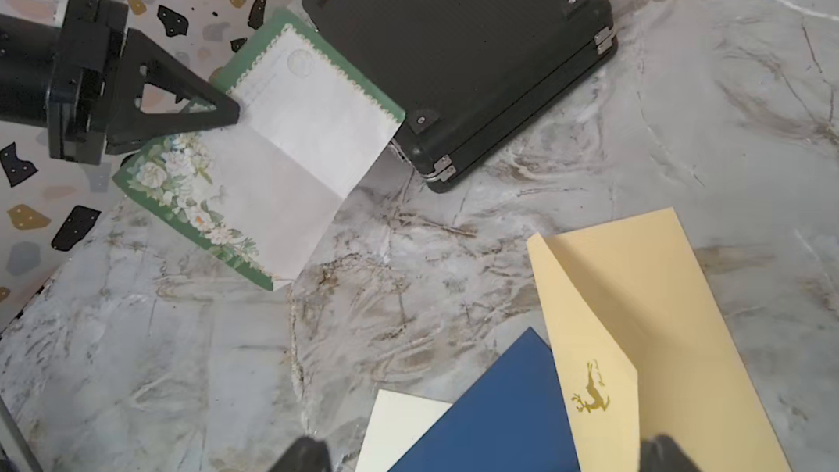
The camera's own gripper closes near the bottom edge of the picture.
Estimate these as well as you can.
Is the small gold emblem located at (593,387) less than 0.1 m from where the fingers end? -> No
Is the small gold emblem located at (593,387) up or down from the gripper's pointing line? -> Down
